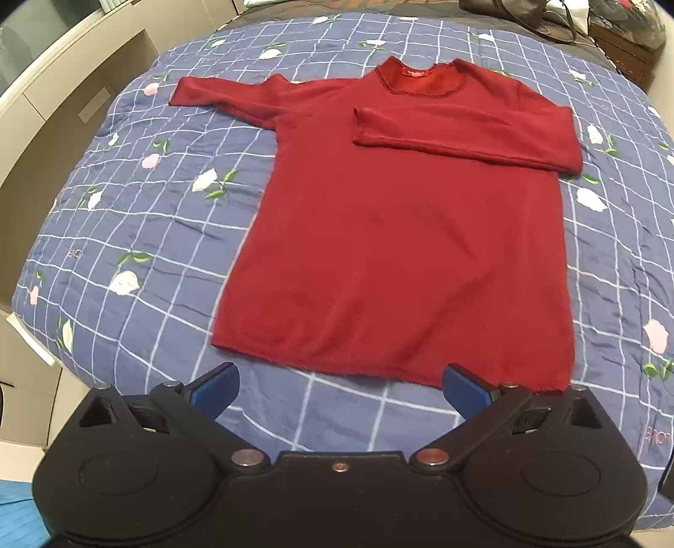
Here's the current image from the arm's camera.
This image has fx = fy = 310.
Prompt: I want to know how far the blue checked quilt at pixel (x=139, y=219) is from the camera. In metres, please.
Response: I'd estimate 0.441 m.

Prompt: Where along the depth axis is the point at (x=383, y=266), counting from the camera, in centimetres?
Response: Its depth is about 32.6 cm.

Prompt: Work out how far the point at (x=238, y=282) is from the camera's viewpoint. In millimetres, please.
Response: About 346 mm.

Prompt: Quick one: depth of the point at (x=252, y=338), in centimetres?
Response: Looks like 31.7 cm.

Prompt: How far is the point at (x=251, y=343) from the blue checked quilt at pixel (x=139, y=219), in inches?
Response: Just about 12.8 in.

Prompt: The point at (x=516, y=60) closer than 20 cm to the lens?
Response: no

